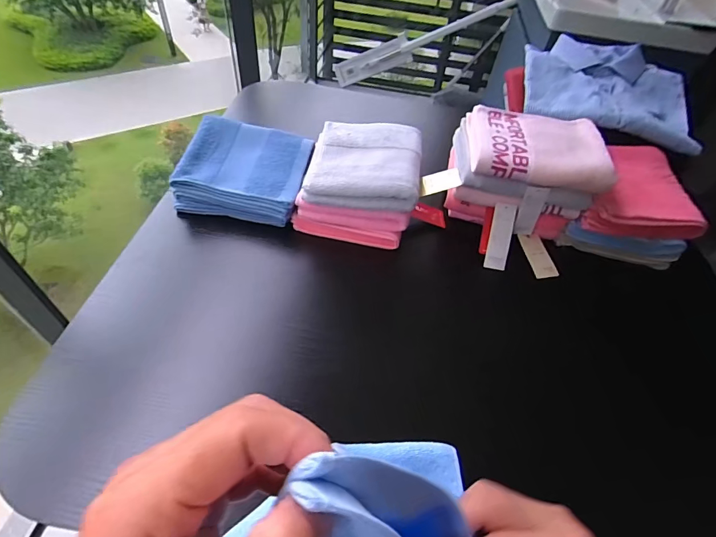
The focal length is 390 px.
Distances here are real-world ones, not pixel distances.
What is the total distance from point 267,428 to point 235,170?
52.9 centimetres

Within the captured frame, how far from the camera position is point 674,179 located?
58.8 centimetres

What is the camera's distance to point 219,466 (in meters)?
0.13

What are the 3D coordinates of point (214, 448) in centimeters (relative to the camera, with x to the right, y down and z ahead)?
(-4.9, 6.2, 13.4)

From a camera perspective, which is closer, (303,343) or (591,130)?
(591,130)

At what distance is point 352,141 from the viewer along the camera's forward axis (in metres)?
0.62

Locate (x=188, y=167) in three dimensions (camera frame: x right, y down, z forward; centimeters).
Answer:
(-25.4, -15.2, 58.9)

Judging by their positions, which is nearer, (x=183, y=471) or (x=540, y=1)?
(x=183, y=471)

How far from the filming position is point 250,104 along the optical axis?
134.6cm

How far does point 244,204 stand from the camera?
23.10 inches

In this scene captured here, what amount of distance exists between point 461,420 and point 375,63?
6.233ft

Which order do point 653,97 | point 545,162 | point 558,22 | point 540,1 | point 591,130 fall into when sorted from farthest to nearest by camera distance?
point 540,1 → point 558,22 → point 653,97 → point 591,130 → point 545,162

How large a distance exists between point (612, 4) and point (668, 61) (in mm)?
913

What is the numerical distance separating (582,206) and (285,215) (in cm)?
42.9

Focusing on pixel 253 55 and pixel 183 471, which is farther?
pixel 253 55

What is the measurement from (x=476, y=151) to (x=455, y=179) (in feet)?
0.16

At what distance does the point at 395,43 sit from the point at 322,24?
841 millimetres

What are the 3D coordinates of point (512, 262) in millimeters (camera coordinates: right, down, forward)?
(248, -10, 631)

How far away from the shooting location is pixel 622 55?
745mm

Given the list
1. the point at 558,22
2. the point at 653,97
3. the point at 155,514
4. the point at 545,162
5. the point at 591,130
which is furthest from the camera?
the point at 558,22

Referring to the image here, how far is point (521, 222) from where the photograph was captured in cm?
60.3

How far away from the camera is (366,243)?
59.7 centimetres

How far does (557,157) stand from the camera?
0.54 metres
